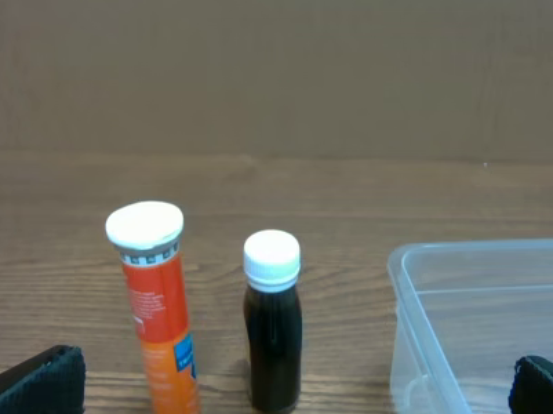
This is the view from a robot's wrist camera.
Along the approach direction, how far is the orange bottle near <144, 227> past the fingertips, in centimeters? 10.5 centimeters ahead.
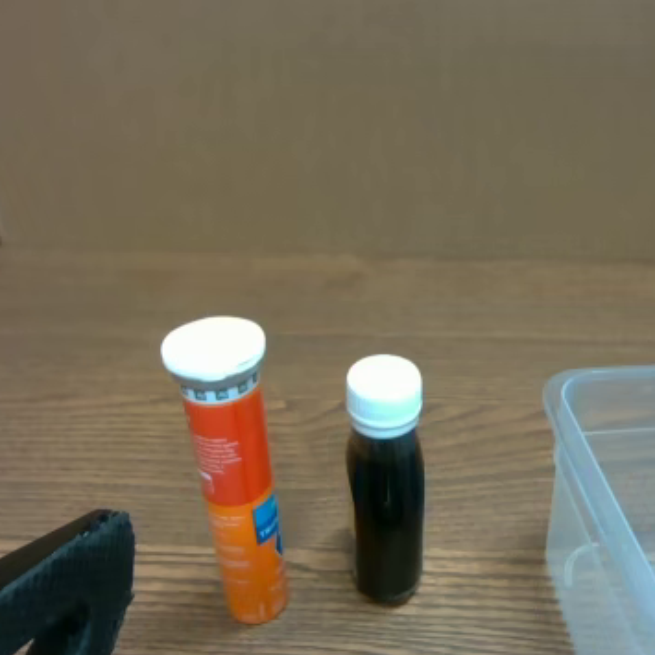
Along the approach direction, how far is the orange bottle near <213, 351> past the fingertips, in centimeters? 10.4 centimeters ahead.
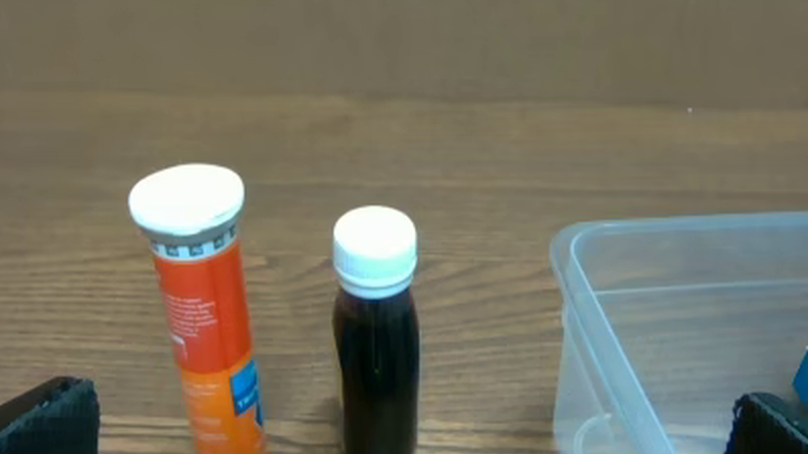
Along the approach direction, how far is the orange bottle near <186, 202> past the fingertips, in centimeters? 10.5 centimeters ahead.
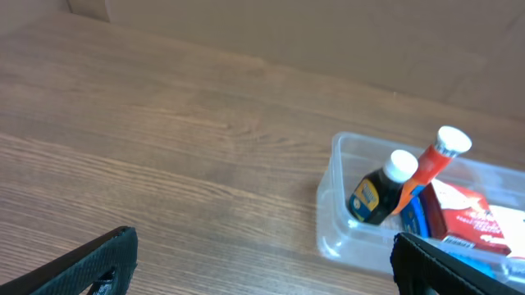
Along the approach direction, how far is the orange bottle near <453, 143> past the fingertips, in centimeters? 18.6 centimeters ahead.
